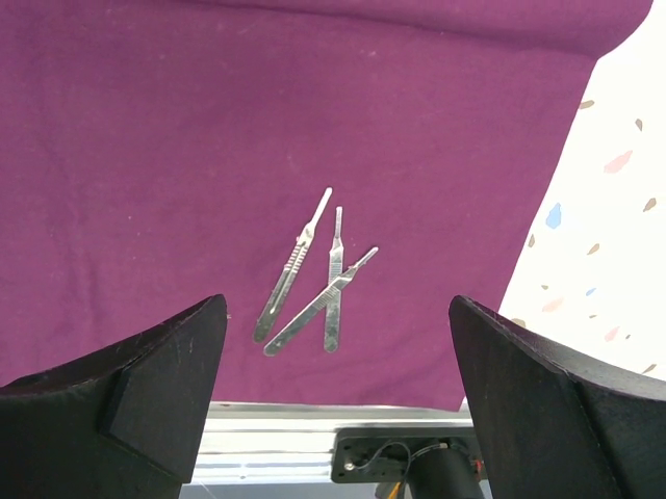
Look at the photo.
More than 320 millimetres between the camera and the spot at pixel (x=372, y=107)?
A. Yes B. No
B.
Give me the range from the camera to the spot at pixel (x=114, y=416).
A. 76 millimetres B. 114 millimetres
A.
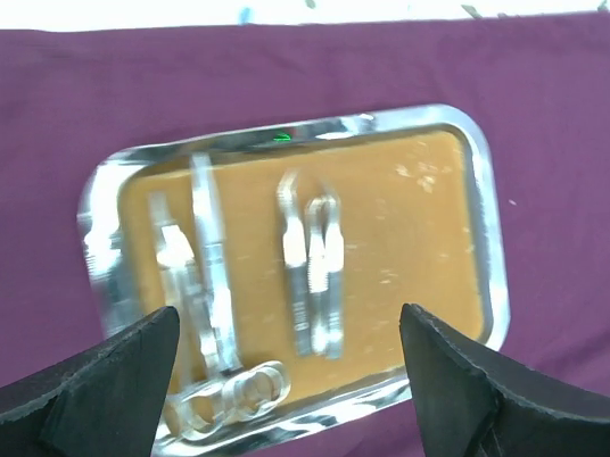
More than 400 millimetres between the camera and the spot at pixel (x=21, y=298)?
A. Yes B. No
B.
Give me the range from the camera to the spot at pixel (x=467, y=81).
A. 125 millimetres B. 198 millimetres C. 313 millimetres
C.
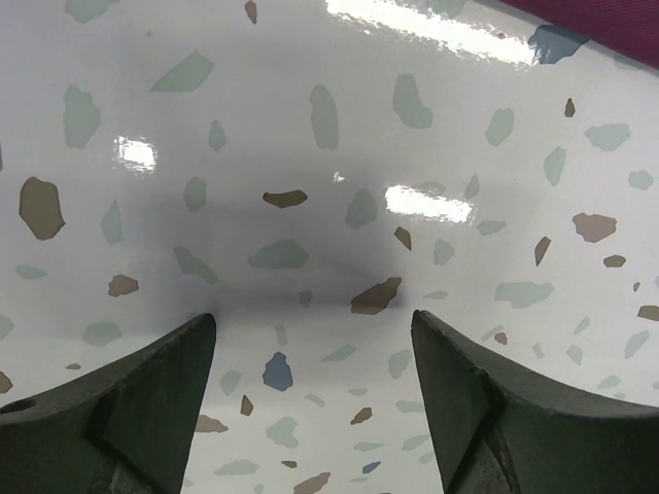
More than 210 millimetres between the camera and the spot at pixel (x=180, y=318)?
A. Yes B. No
B.
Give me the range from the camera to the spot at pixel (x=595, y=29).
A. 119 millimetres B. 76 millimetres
A.
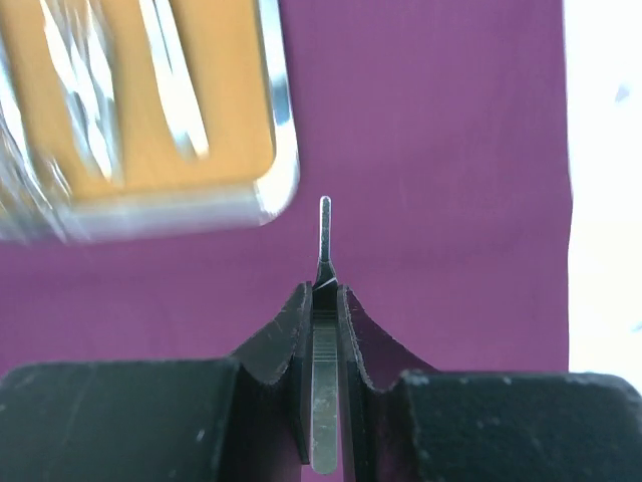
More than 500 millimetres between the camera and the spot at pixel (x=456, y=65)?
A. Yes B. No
B.
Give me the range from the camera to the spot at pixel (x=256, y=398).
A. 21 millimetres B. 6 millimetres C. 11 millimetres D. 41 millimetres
D.
